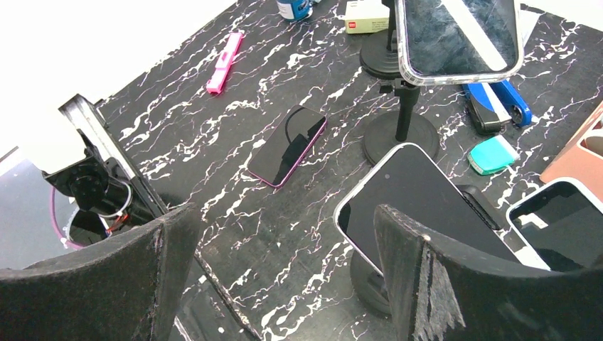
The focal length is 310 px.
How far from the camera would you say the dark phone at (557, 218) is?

300 millimeters or so.

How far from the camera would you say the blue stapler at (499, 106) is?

441 millimeters or so.

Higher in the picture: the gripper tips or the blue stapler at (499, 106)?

The blue stapler at (499, 106) is higher in the picture.

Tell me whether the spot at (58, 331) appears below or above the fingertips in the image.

In the image, the spot at (58, 331) is below the fingertips.

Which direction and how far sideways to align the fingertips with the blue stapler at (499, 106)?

It's 296 millimeters to the right.

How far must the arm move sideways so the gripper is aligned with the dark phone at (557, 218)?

Approximately 260 millimeters to the right.

